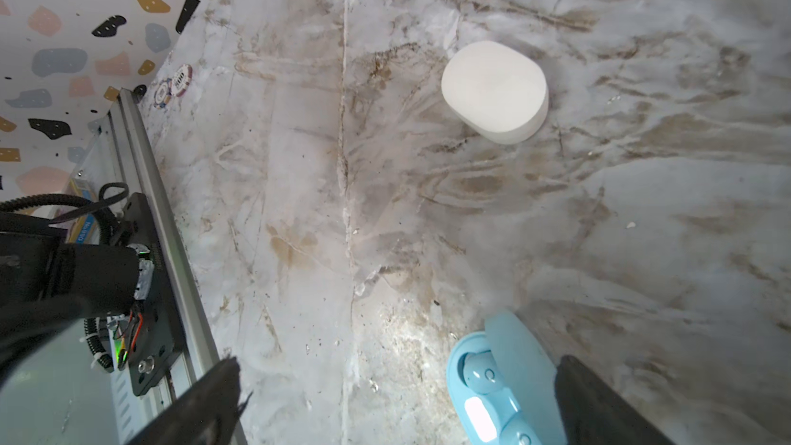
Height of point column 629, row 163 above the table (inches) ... 0.0
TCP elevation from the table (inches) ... 3.4
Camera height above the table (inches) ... 7.0
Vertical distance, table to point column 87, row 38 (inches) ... 2.3
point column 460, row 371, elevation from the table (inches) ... 0.7
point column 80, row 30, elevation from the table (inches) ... 2.6
